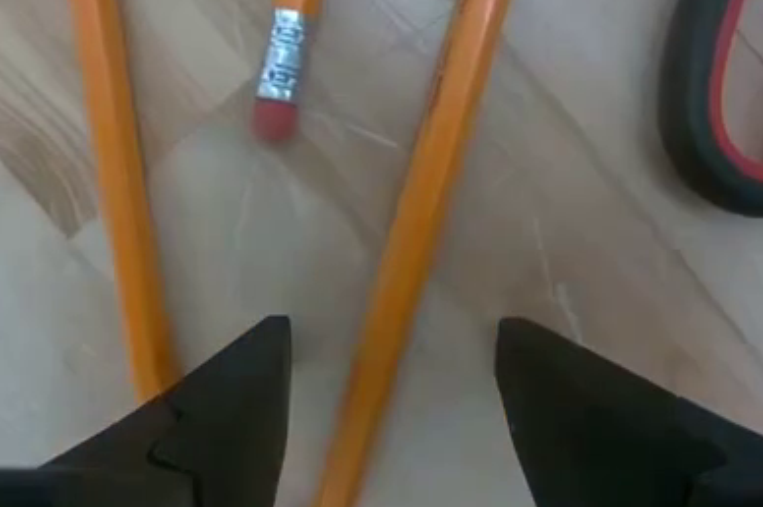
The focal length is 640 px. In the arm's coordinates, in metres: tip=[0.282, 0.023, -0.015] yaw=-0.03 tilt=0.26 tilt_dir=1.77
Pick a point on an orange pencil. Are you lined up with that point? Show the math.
Orange pencil: pixel (459, 120)
Spot straight below the gripper: (399, 340)
Offset right in the image ≈ 0.009 m
Offset up in the image ≈ 0.037 m
Image right, in the arm's axes = (cos(yaw), sin(yaw)) = (cos(-0.03), sin(-0.03)) = (1.000, -0.030)
Image up, in the arm's axes = (-sin(yaw), cos(yaw)) = (0.030, 1.000)
Move = offset right × image right + offset up × image up = 0.009 × (1.000, -0.030) + 0.037 × (0.030, 1.000) = (0.010, 0.037) m
New position = tip + move = (0.282, 0.023) + (0.010, 0.037) = (0.292, 0.060) m
Length of the move = √(0.010² + 0.037²) = 0.038 m
Lined up (within 0.02 m)? 0.038 ≥ 0.02, so no
